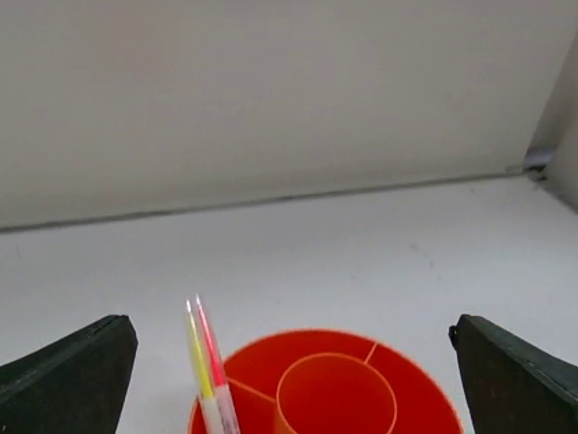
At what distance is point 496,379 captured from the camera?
4.45 inches

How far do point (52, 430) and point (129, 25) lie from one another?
45.9 cm

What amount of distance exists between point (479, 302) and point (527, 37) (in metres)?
0.362

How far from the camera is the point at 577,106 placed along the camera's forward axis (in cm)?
80.5

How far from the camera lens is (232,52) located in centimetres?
54.9

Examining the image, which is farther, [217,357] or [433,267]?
[433,267]

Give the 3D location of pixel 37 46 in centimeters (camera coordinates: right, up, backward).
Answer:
(-21.4, 14.5, -48.3)

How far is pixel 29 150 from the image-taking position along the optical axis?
53.1 cm

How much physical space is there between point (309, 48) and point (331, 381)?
390 mm

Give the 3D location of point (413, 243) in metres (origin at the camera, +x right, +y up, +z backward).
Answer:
(0.141, -0.031, -0.599)

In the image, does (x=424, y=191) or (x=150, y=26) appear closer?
(x=150, y=26)

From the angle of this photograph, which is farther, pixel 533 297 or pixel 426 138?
pixel 426 138

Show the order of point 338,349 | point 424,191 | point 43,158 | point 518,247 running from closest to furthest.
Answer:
point 338,349 → point 43,158 → point 518,247 → point 424,191

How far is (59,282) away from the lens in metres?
0.490

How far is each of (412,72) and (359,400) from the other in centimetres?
45.7

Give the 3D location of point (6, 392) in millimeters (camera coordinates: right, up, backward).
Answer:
(-48, -30, -91)

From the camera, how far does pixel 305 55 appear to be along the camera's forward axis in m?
0.580

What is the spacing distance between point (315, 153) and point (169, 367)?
1.088ft

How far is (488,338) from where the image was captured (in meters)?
0.120

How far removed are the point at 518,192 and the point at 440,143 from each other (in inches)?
5.15

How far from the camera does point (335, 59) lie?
23.42 inches

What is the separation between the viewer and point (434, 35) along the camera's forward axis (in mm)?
623

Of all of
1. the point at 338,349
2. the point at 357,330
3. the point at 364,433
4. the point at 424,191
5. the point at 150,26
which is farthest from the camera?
the point at 424,191
